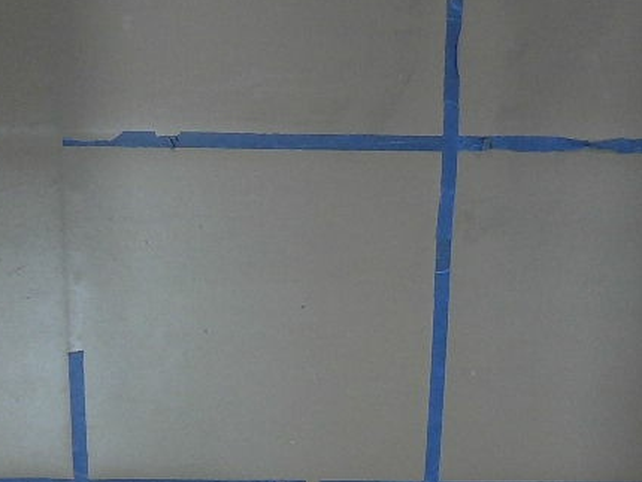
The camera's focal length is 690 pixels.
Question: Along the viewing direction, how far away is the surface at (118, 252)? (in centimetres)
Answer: 45.7 cm

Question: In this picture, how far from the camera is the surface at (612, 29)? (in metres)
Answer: 0.457 m

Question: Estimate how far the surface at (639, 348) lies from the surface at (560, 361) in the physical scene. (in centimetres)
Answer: 5.5 cm

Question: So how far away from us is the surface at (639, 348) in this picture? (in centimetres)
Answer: 48.3 cm

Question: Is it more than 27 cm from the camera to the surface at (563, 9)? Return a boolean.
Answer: True

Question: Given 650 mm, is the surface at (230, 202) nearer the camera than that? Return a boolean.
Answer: True

